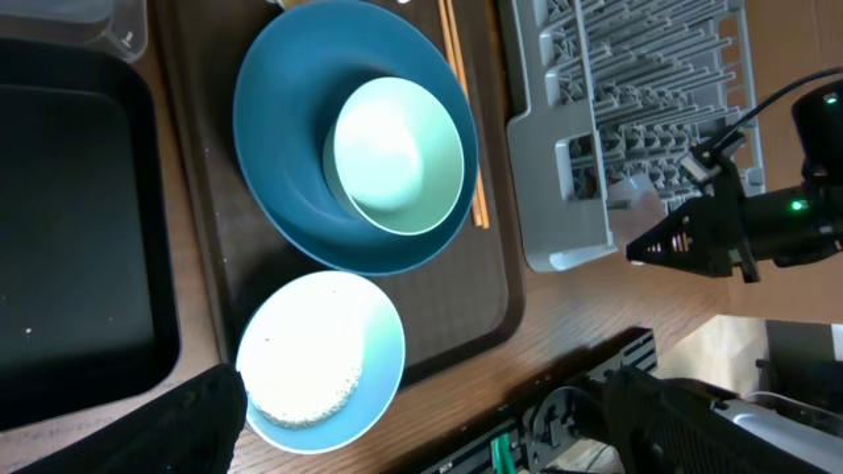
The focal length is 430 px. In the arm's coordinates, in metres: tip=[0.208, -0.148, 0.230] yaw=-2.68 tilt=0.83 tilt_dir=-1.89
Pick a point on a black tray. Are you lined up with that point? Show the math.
Black tray: pixel (88, 323)
Spot straight below the gripper: (205, 313)
Error right in the image ≈ -0.061 m
Error up in the image ≈ -0.003 m
Image right, in the arm's axes = (cos(yaw), sin(yaw)) = (cos(-2.68), sin(-2.68)) = (-0.895, -0.445)
Image up, in the arm's axes = (-sin(yaw), cos(yaw)) = (0.445, -0.895)
Move = error right × image right + error up × image up = -0.061 × (-0.895, -0.445) + (-0.003) × (0.445, -0.895) = (0.053, 0.030) m
Goal = tip + move = (0.208, -0.148) + (0.053, 0.030) = (0.261, -0.118) m
Length of the move = √(0.053² + 0.030²) = 0.061 m
Lined up (within 0.02 m)? 0.061 ≥ 0.02, so no
